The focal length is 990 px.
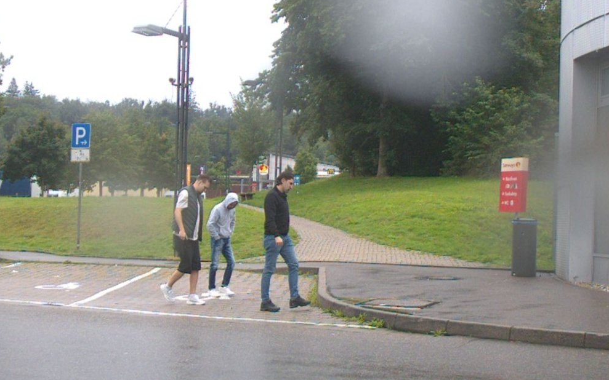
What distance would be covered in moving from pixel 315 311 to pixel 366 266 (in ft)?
18.3

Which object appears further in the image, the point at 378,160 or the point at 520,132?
the point at 378,160

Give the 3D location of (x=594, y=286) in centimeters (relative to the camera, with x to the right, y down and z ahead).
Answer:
(467, 149, 1623)

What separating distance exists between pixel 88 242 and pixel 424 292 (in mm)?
14782

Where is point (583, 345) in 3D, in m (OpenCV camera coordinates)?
(2.87, 1.54, 10.38)

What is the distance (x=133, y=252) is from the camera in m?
24.4

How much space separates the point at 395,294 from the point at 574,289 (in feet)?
9.60

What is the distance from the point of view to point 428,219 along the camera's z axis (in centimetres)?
2874

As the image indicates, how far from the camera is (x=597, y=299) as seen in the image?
13.8 meters

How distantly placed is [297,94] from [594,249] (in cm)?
3125

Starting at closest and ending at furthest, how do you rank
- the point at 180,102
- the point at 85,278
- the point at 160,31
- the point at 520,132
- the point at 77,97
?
the point at 85,278 → the point at 160,31 → the point at 180,102 → the point at 77,97 → the point at 520,132

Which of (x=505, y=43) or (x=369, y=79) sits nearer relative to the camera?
(x=505, y=43)

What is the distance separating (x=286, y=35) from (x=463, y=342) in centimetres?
3495

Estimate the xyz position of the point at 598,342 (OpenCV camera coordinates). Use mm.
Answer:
(3015, 1500, 10339)

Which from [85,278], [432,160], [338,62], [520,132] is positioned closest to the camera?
[85,278]

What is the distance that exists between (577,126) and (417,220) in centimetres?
1169

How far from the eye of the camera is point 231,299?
15305mm

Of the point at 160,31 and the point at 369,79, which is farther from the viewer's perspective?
the point at 369,79

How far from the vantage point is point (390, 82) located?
44453mm

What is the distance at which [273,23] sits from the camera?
46013 millimetres

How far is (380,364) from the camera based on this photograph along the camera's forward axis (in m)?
9.07

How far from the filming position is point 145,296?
15.7 m

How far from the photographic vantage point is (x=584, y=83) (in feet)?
56.3
